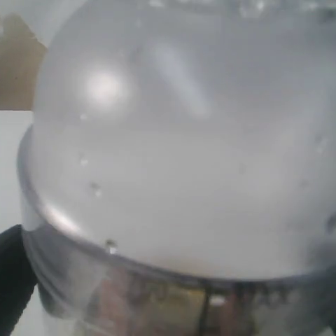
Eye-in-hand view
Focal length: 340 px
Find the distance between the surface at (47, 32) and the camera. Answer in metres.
The camera is 0.414 metres from the surface at (47, 32).
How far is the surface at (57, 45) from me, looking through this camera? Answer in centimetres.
Roughly 42.4 centimetres.
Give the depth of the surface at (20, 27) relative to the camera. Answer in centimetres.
Around 40.6 centimetres.
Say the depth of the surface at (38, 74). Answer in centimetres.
Roughly 44.3 centimetres.
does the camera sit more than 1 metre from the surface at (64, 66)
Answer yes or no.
No
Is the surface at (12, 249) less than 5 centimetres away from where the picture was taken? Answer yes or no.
No
